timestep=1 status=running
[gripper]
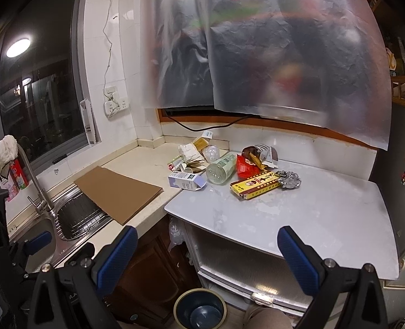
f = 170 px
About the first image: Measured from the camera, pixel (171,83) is 63.8 cm away.
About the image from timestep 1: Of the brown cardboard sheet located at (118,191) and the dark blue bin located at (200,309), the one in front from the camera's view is the brown cardboard sheet.
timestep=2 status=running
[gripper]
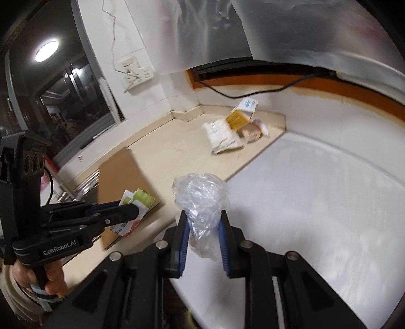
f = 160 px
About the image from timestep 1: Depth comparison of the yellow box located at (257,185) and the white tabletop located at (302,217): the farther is the yellow box.
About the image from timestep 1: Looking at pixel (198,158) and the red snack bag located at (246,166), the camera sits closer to the red snack bag located at (246,166).
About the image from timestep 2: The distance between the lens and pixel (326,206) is 17.6 cm.
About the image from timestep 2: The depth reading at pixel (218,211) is 10.8 cm.
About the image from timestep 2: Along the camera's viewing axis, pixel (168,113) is 72.4 cm out.
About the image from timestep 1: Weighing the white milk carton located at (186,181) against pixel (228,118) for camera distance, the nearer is the white milk carton located at (186,181).
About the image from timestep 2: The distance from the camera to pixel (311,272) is 4.8 cm.
